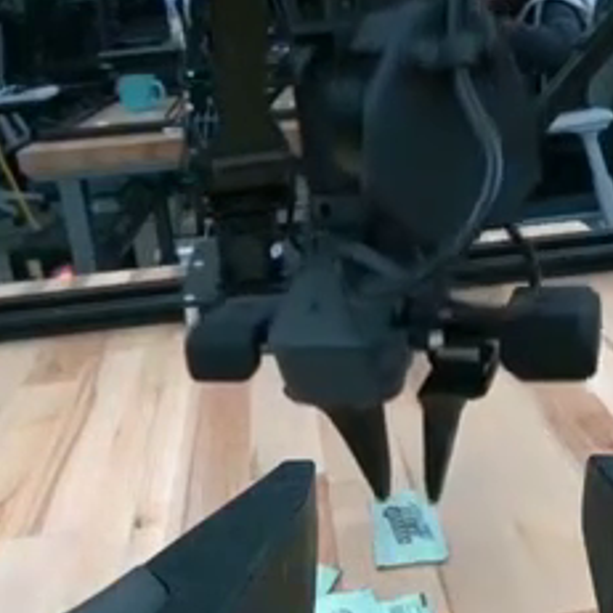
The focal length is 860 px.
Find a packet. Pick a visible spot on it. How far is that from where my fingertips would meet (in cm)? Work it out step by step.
Where the fingertips would meet: at (459, 500), depth ≈ 11.0 cm
Packet: at (412, 534), depth ≈ 42.5 cm
Forward = object depth - fingertip depth = 42.5 - 11.0 = 31.5 cm
Right of the fingertips ≈ 0.6 cm
Down from the fingertips ≈ 7.2 cm
Straight-line distance = √(forward² + right² + down²) = √(31.5² + 0.6² + 7.2²) = 32.3 cm
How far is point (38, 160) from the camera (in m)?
1.75
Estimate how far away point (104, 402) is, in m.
0.62
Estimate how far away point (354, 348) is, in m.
0.32
